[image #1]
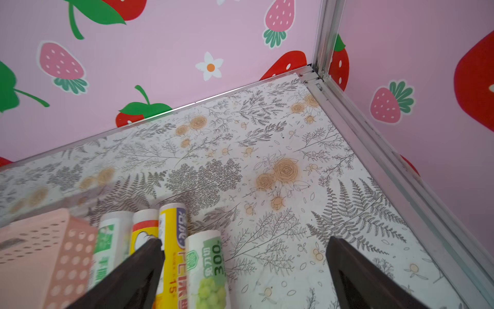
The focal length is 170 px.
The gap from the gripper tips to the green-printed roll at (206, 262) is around 144 millimeters.
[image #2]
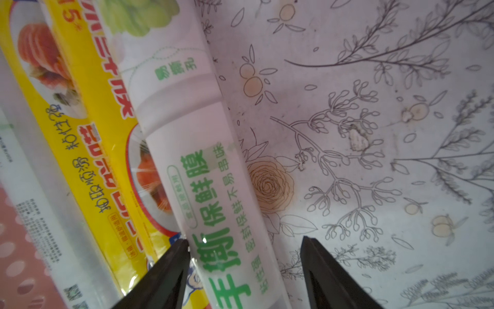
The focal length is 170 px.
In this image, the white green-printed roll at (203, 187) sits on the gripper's left.
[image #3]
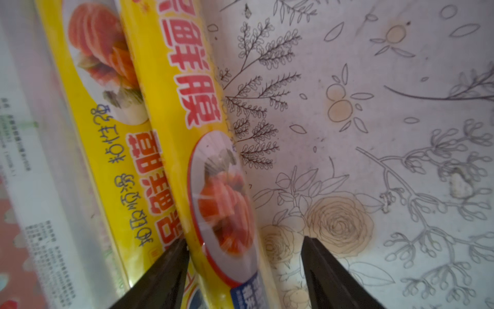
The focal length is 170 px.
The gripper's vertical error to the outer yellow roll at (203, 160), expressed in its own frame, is 49 millimeters up.
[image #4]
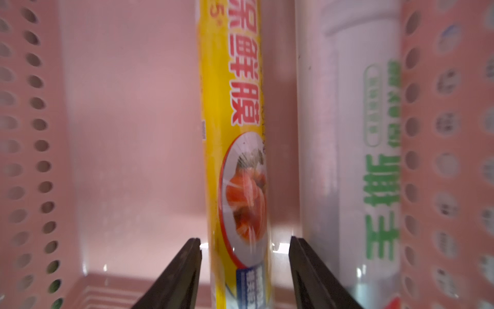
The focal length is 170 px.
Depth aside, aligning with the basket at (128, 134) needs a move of 97 millimeters to the left and 36 millimeters up.
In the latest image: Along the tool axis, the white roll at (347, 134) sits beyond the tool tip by 11 millimeters.
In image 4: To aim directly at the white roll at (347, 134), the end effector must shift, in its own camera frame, up.
